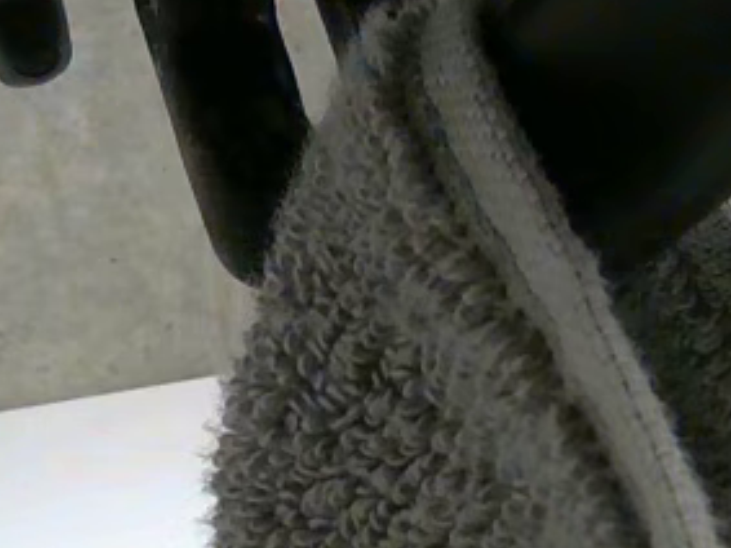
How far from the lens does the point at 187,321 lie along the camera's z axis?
0.680 m

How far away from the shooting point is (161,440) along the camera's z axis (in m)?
0.579

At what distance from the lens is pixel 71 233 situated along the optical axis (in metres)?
0.641

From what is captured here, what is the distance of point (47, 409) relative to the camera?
0.639m

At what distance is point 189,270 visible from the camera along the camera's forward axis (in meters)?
0.675

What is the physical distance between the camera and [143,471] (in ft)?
1.762

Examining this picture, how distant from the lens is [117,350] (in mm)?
664
